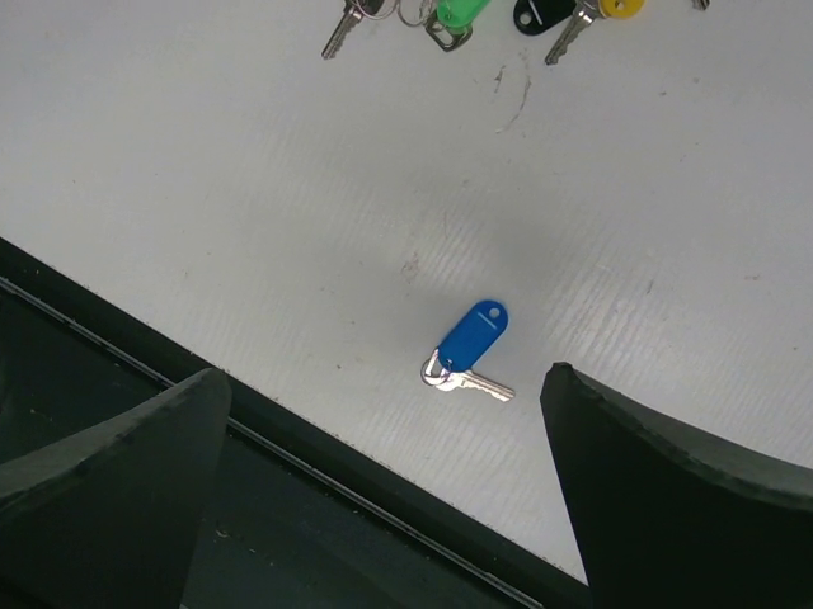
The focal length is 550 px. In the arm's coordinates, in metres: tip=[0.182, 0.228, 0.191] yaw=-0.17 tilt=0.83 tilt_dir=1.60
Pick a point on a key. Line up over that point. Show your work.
Key: pixel (348, 26)
Going straight down, the gripper lands at: (453, 318)
Offset right in the picture ≈ -0.061 m
Offset up in the picture ≈ 0.171 m
Picture right, in the arm's axes = (cos(yaw), sin(yaw)) = (cos(-0.17), sin(-0.17)) = (0.986, -0.169)
Picture up, in the arm's axes = (-sin(yaw), cos(yaw)) = (0.169, 0.986)
Move = offset right * picture right + offset up * picture up = -0.061 * (0.986, -0.169) + 0.171 * (0.169, 0.986) = (-0.031, 0.179) m
New position = tip + move = (0.182, 0.228) + (-0.031, 0.179) = (0.151, 0.407) m
Distance to move = sqrt((-0.031)^2 + 0.179^2) = 0.182 m
Already lined up (within 0.02 m)? 0.182 >= 0.02, so no
